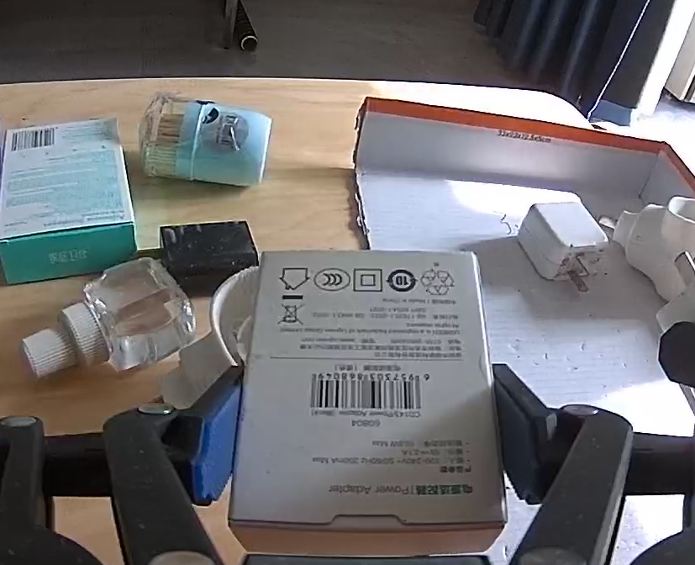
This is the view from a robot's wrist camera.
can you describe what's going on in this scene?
a gripper is holding a white power adapter box over a light wooden table. on the left there's a green and white box, a toothpick jar, a small black block and a clear bottle with a white cap. on the right, an open cardboard tray holds a white plug adapter and another white object.

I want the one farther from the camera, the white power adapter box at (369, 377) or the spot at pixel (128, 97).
Comparing the white power adapter box at (369, 377) with the spot at pixel (128, 97), the object at greater depth is the spot at pixel (128, 97).

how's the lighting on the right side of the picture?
very bright, partly washed out

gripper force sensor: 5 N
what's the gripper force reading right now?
5 N

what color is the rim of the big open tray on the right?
orange

